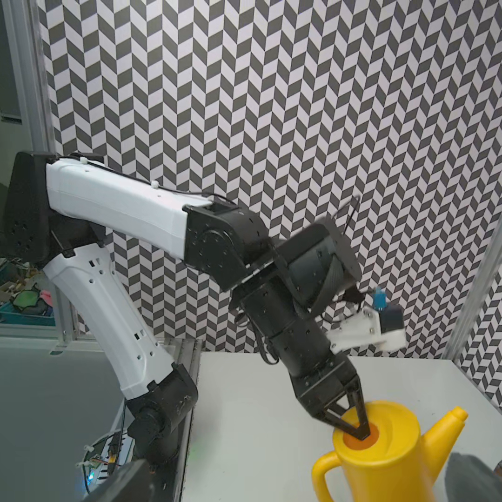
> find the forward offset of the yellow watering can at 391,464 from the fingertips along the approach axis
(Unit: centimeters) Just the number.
13.8
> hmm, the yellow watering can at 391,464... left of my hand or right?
right
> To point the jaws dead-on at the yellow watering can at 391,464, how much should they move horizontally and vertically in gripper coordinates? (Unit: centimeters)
11.0 right, 18.6 down
